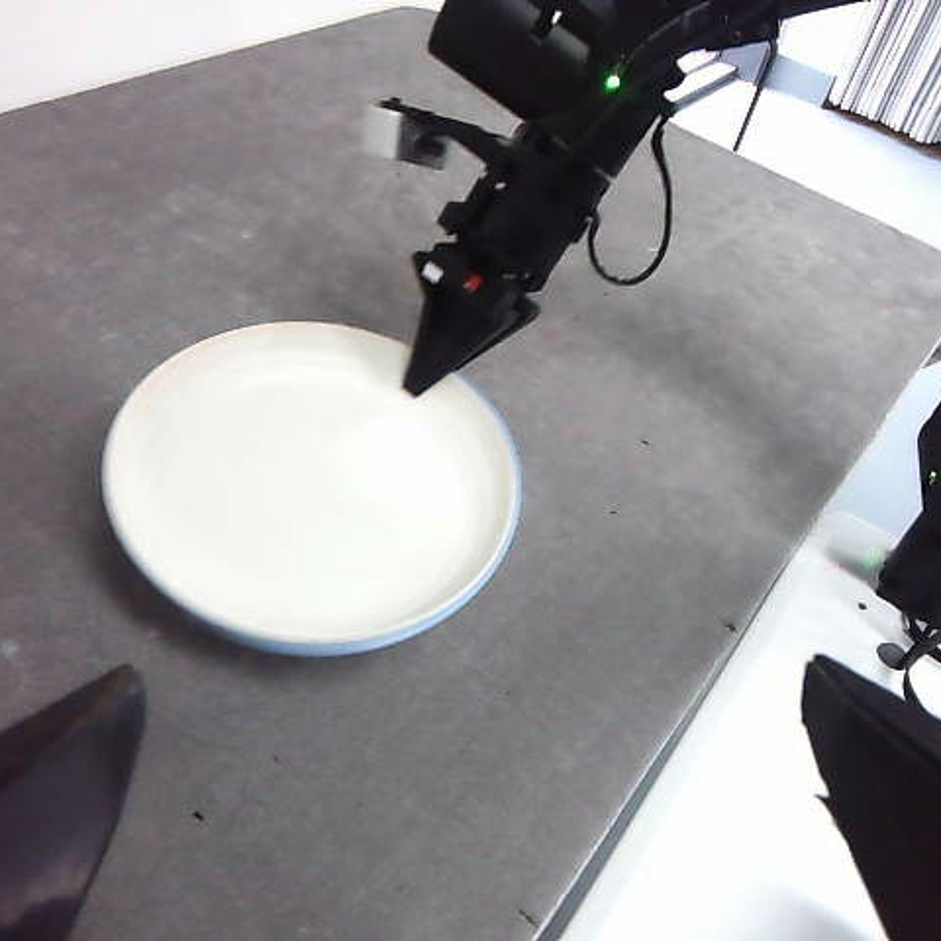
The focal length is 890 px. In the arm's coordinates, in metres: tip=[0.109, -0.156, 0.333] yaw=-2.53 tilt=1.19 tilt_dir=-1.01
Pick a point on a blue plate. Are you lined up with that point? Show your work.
Blue plate: at (493, 557)
Spot straight below the gripper: below the image
Offset right in the image ≈ 0.041 m
Offset up in the image ≈ 0.262 m
Image right, in the arm's axes = (cos(yaw), sin(yaw)) = (cos(-2.53), sin(-2.53)) = (-0.819, -0.574)
Image up, in the arm's axes = (-sin(yaw), cos(yaw)) = (0.574, -0.819)
Move = offset right * image right + offset up * image up = 0.041 * (-0.819, -0.574) + 0.262 * (0.574, -0.819) = (0.117, -0.238) m
Goal = tip + move = (0.109, -0.156) + (0.117, -0.238) = (0.226, -0.394) m
Distance to move = sqrt(0.117^2 + (-0.238)^2) = 0.265 m
Lined up (within 0.02 m)? 0.265 >= 0.02, so no
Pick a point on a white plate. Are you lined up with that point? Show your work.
White plate: at (297, 481)
Spot straight below the gripper: below the image
Offset right in the image ≈ -0.074 m
Offset up in the image ≈ 0.305 m
Image right, in the arm's axes = (cos(yaw), sin(yaw)) = (cos(-2.53), sin(-2.53)) = (-0.819, -0.574)
Image up, in the arm's axes = (-sin(yaw), cos(yaw)) = (0.574, -0.819)
Move = offset right * image right + offset up * image up = -0.074 * (-0.819, -0.574) + 0.305 * (0.574, -0.819) = (0.236, -0.207) m
Goal = tip + move = (0.109, -0.156) + (0.236, -0.207) = (0.345, -0.363) m
Distance to move = sqrt(0.236^2 + (-0.207)^2) = 0.314 m
Lined up (within 0.02 m)? 0.314 >= 0.02, so no
